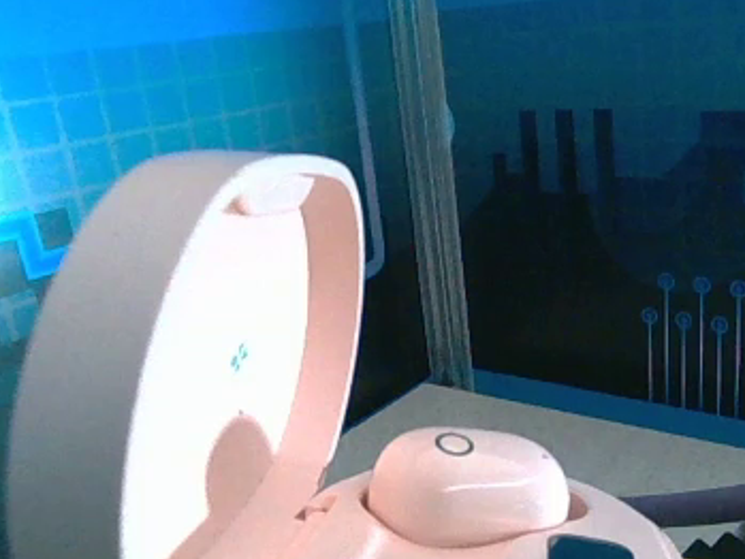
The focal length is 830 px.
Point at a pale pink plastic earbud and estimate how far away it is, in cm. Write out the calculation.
Position in the image: (449, 485)
Opposite edges: (368, 487), (568, 487)
Apparent size = 568 − 368 = 200 px
Physical size ≈ 2.2 cm
Distance = focal length × physical size ÷ apparent size = 830 × 2.2 ÷ 200 = 9.1 cm
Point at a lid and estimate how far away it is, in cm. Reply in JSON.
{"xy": [159, 276], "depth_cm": 5.8}
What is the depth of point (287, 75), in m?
0.779
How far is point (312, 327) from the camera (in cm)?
11.2
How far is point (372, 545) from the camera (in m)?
0.082
